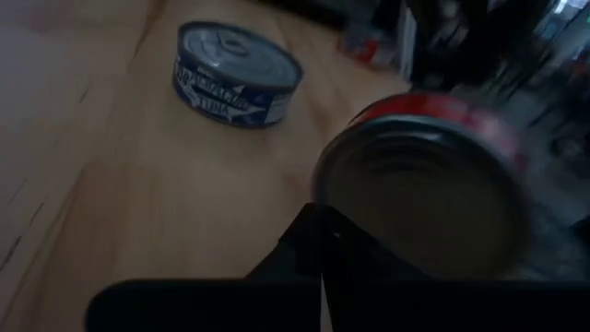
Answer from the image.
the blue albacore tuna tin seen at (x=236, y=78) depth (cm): 17.2
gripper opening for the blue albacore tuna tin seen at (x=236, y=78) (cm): 7.3
